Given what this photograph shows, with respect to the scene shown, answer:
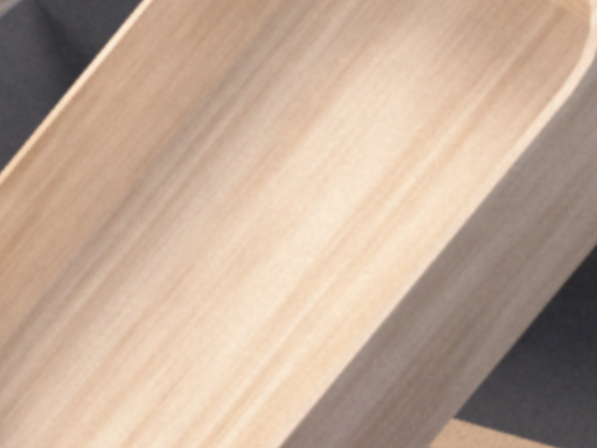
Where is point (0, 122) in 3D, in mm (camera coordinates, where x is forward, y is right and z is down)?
(829, -148, -50)

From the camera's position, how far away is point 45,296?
0.56 metres

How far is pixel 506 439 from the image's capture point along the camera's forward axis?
59.5 centimetres

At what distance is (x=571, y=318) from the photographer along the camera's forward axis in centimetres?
69.6

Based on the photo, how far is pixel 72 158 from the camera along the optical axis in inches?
21.45

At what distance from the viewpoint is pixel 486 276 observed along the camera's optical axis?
414mm

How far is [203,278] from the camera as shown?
1.690ft

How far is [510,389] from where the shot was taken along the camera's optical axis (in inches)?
26.66

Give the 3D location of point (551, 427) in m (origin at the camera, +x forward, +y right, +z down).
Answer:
(0.646, 0.099, 0.080)

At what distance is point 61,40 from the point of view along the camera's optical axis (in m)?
0.85

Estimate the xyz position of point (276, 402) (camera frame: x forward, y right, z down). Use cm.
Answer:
(47.0, -0.6, 5.1)

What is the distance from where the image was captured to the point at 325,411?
1.336 ft
